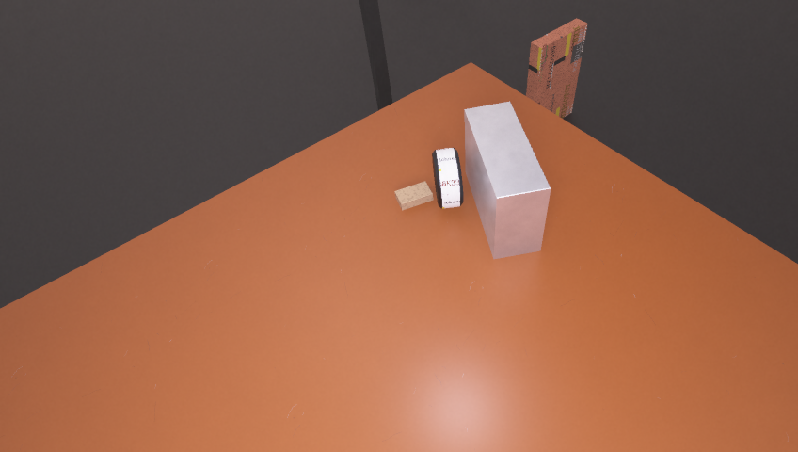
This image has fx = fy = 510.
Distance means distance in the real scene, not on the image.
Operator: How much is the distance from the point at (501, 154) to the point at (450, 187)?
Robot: 8.9 centimetres
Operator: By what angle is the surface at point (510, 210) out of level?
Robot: 90°
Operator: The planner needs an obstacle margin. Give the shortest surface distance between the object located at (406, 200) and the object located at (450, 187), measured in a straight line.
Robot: 0.5 centimetres
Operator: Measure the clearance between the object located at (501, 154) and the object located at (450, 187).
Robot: 1.6 centimetres
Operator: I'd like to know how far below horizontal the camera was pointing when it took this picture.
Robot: 50°
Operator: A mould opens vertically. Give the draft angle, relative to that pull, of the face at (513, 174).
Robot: 90°
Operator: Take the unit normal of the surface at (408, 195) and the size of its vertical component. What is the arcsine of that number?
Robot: 89°
